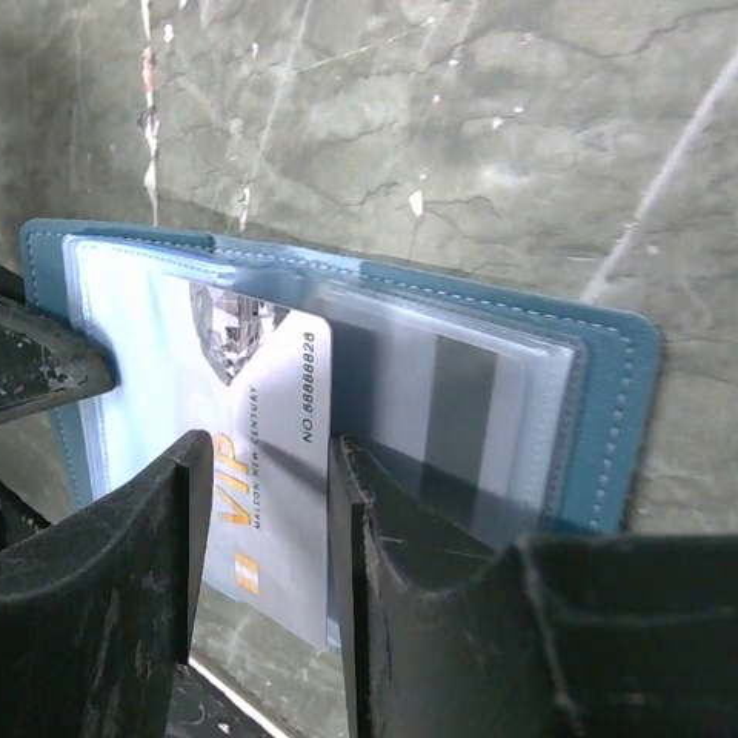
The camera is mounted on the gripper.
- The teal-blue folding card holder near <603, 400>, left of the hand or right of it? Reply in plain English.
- To grasp the teal-blue folding card holder near <603, 400>, the jaws have to slide right.
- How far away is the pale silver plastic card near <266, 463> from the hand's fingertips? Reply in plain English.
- The gap between the jaw tips and the pale silver plastic card near <266, 463> is about 11 millimetres.
